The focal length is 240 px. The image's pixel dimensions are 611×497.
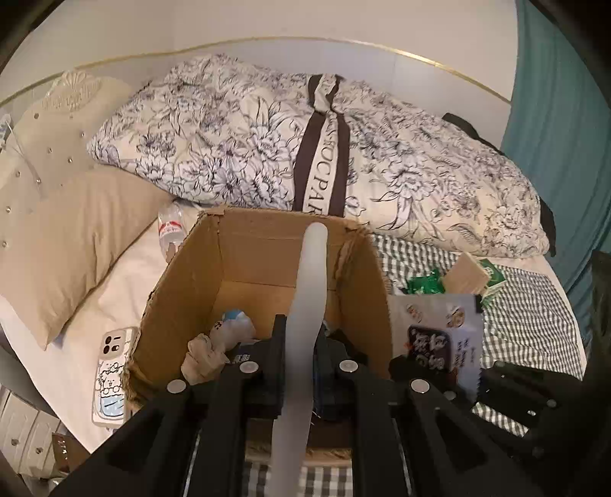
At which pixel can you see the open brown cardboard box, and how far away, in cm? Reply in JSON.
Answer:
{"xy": [183, 291], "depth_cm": 24.3}

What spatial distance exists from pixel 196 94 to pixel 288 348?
80.6 centimetres

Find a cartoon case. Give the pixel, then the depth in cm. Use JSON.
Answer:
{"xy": [113, 375], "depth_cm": 22.9}

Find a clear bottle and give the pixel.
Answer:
(172, 229)

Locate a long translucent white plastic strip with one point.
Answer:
(311, 291)

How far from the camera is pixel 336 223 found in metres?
0.307

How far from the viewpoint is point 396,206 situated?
47.6 centimetres

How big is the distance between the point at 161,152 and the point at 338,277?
0.505m

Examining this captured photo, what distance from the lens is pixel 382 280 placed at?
0.771ft

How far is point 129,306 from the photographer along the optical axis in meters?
0.332

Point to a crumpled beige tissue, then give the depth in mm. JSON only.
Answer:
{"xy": [202, 358], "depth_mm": 239}

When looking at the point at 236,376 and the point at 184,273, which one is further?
the point at 184,273

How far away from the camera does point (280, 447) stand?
8.0 cm

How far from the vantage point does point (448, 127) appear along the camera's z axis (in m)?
0.617

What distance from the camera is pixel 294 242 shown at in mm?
332

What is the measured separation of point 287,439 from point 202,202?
1.821 feet

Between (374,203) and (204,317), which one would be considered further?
(374,203)

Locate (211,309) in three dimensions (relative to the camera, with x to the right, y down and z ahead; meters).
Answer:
(-0.134, 0.075, 0.346)

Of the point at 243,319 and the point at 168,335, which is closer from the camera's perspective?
the point at 168,335

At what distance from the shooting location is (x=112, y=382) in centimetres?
22.0

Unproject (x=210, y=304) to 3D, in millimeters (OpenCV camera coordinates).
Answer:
(-131, 64, 334)

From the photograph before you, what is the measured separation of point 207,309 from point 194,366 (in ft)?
0.359
